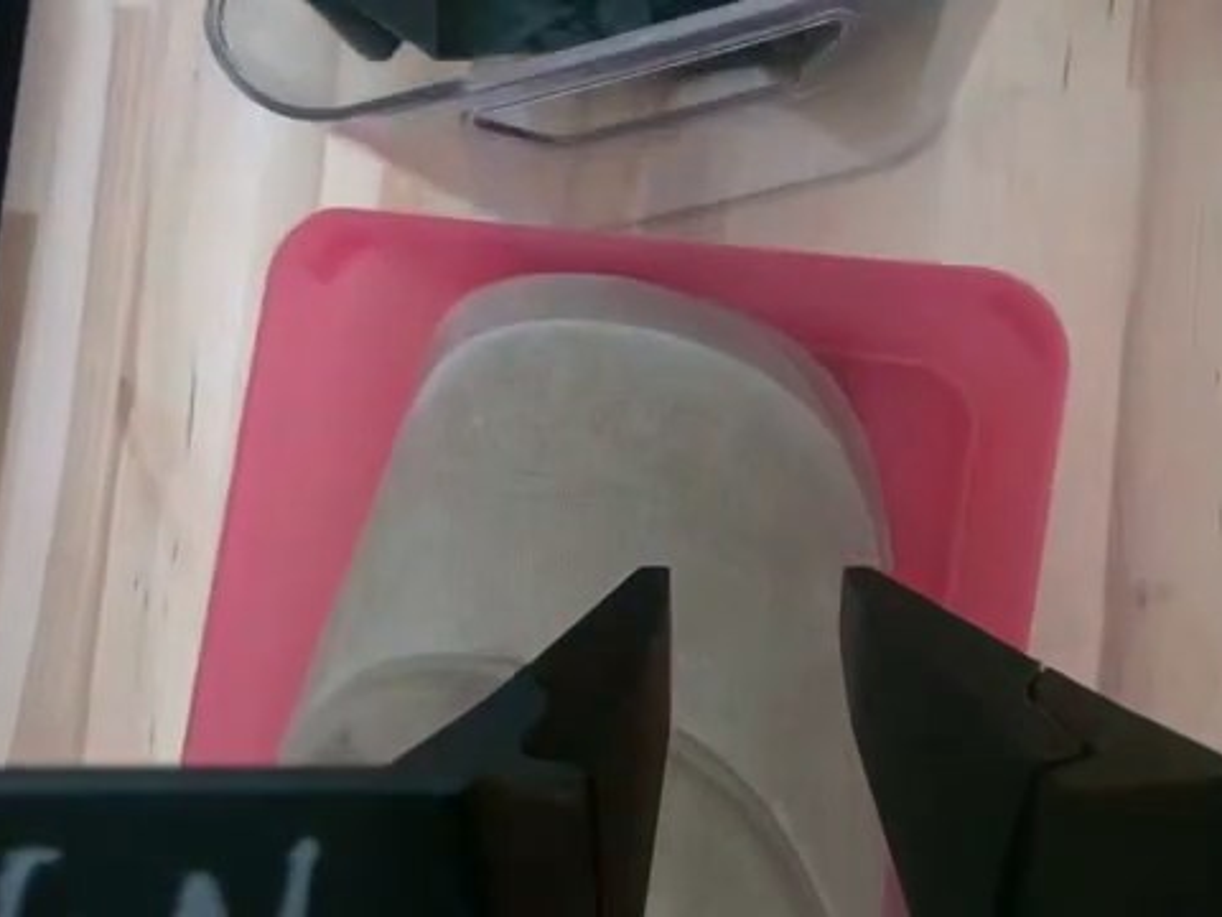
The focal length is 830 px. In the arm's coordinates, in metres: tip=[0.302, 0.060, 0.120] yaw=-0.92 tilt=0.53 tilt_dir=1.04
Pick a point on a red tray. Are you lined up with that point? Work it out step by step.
Red tray: pixel (935, 340)
Spot straight below the gripper: (823, 594)
Gap right in the image ≈ 0.034 m
Gap up in the image ≈ 0.071 m
Image right, in the arm's axes = (cos(yaw), sin(yaw)) = (cos(-0.92), sin(-0.92)) = (0.606, -0.796)
Image up, in the arm's axes = (-sin(yaw), cos(yaw)) = (0.796, 0.606)
Move = gap right · image right + gap up · image up = 0.034 · (0.606, -0.796) + 0.071 · (0.796, 0.606) = (0.077, 0.016) m
New position = tip + move = (0.302, 0.060) + (0.077, 0.016) = (0.379, 0.076) m
Distance to move = √(0.077² + 0.016²) = 0.079 m
Lined up (within 0.02 m)? 0.079 ≥ 0.02, so no
